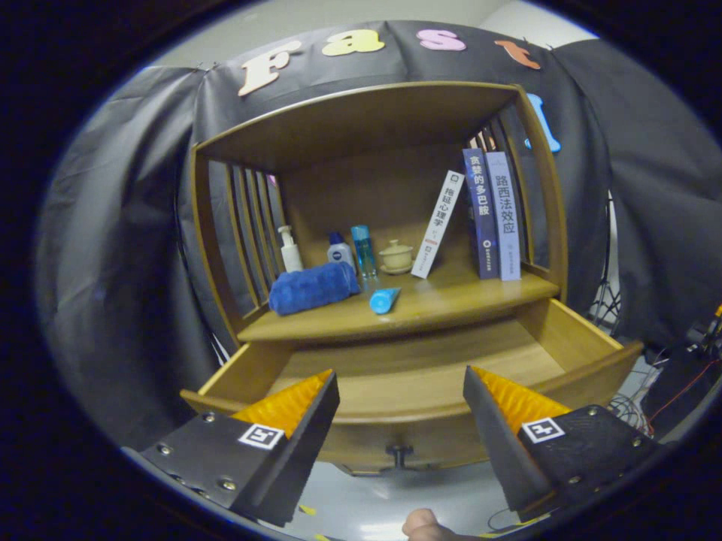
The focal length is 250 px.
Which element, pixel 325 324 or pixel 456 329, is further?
pixel 456 329

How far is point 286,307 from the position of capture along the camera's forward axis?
1.393 feet

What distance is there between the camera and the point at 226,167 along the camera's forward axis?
1.346ft

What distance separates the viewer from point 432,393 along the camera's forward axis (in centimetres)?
29.9

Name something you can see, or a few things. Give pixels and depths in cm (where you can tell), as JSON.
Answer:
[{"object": "knob", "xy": [399, 453]}, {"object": "drawer", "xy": [411, 361], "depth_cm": 38.9}, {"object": "tube", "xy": [384, 300], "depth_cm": 34.9}, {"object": "towel", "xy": [313, 288], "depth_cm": 43.8}]

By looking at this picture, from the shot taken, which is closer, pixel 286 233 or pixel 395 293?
pixel 395 293

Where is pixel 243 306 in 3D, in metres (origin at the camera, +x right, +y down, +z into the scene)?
(-0.380, 0.124, 0.717)

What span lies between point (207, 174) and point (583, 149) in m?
1.173

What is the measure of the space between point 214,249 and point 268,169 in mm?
323

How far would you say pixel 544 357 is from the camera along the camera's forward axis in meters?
0.286

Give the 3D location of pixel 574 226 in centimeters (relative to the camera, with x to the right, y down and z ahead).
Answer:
(75.5, -19.9, 63.0)

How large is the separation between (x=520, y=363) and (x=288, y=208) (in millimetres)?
688

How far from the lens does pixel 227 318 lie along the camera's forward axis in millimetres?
358

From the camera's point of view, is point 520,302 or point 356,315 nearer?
point 520,302

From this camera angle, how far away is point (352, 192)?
63.3 cm

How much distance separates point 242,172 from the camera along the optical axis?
0.463 meters

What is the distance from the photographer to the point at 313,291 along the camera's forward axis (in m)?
0.436

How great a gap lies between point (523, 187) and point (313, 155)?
0.475 meters
